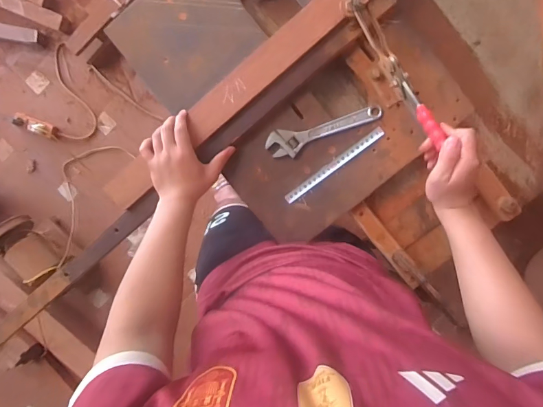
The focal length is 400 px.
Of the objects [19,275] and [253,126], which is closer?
[253,126]

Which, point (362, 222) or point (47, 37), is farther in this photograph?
point (47, 37)

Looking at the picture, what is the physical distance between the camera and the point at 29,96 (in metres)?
1.607

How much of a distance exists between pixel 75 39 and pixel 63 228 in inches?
28.44

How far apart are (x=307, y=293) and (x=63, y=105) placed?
151.1 cm

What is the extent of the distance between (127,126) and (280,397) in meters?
1.483

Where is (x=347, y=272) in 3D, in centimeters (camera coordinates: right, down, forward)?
(10.7, 9.7, 55.8)

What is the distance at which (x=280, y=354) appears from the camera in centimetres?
34.9

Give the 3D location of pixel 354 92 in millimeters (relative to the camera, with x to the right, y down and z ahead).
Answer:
(151, -202, 720)

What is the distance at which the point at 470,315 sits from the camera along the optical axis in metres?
0.524

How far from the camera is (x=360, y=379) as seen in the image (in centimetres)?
31.0

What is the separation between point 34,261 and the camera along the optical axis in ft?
4.986

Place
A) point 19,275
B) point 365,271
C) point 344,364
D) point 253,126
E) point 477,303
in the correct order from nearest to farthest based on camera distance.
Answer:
point 344,364
point 477,303
point 365,271
point 253,126
point 19,275

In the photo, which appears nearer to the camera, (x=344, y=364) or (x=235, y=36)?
(x=344, y=364)

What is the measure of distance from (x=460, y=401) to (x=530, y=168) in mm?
576

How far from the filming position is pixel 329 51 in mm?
639

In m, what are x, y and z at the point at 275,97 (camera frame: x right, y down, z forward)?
(0.006, -0.177, 0.659)

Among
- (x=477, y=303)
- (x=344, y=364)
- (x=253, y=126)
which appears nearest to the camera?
(x=344, y=364)

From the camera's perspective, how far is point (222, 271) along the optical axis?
69.0cm

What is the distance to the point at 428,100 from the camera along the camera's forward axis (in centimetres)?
67.1

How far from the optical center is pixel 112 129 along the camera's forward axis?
1.582 meters

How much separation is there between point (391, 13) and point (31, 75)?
4.905ft

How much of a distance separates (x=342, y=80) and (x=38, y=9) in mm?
1384
